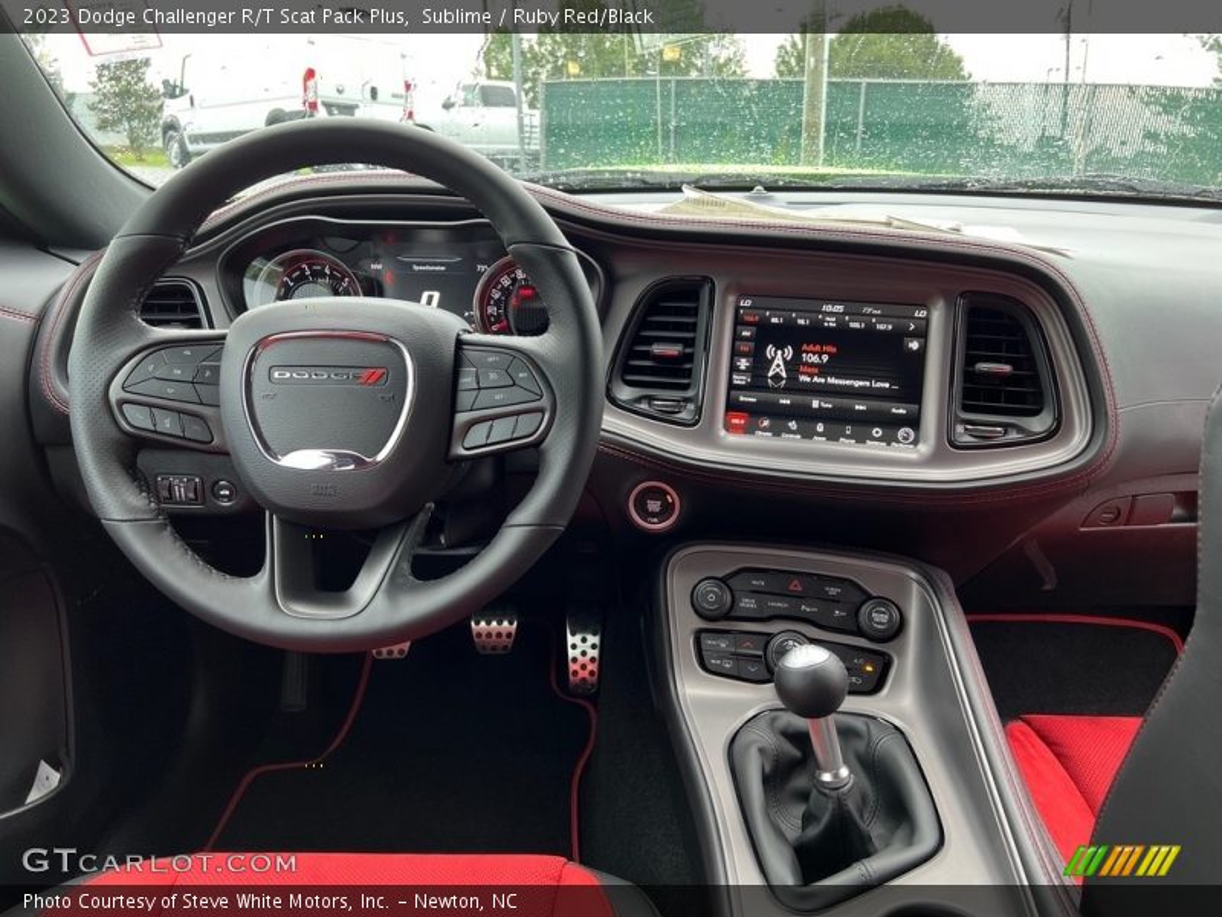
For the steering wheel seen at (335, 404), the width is 14.6 in.
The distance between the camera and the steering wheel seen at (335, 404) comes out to 37.4 in.
